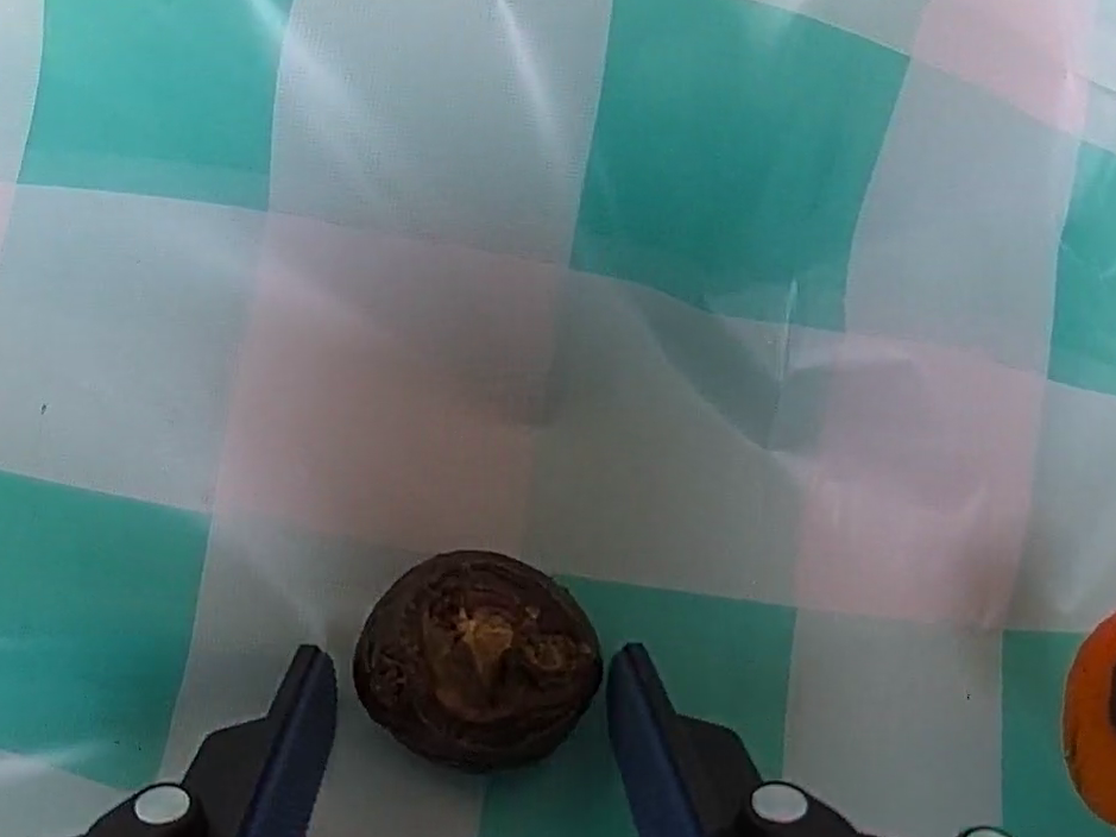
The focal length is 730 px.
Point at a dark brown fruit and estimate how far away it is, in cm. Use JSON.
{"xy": [479, 692], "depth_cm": 10.7}
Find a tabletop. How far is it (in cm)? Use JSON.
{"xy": [123, 300], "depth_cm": 12.2}
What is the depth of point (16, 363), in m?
0.118
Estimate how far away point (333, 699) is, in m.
0.116
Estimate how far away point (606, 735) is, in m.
0.122
